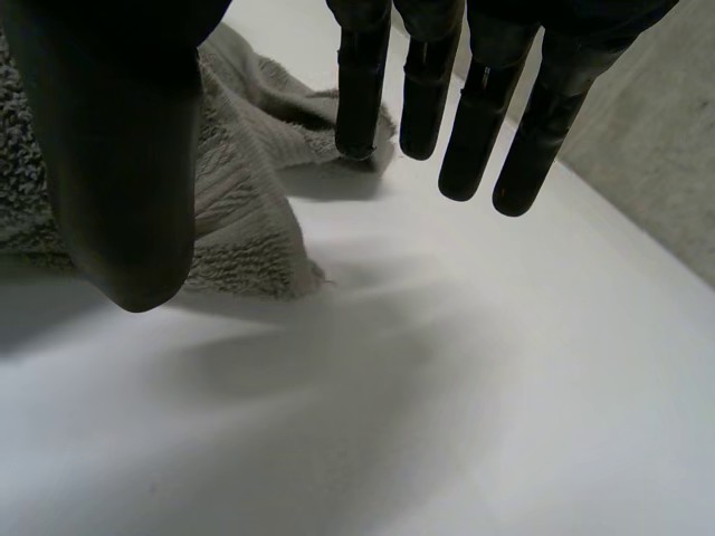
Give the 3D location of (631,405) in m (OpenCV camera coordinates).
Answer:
(0.200, 0.102, 0.313)

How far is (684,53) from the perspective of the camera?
539 millimetres

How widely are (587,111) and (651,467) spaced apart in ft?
1.69

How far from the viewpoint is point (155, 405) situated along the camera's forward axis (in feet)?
0.64

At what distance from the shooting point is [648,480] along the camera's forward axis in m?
0.27

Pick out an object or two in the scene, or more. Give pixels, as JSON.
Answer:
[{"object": "towel", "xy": [247, 213]}]

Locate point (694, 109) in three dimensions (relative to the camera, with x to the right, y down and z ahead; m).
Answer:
(0.419, -0.190, 0.536)

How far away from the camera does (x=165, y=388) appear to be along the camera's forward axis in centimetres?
20.2

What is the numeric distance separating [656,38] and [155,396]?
694mm

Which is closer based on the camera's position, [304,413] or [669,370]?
[304,413]

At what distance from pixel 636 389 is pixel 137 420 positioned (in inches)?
13.25

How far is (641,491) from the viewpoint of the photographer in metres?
0.27

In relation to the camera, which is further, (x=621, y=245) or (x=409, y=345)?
(x=621, y=245)

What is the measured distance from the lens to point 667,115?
21.92 inches

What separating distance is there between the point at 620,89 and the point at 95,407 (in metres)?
0.69

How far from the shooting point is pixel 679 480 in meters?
0.28

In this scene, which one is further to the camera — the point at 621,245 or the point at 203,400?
the point at 621,245

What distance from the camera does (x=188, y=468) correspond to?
184 millimetres
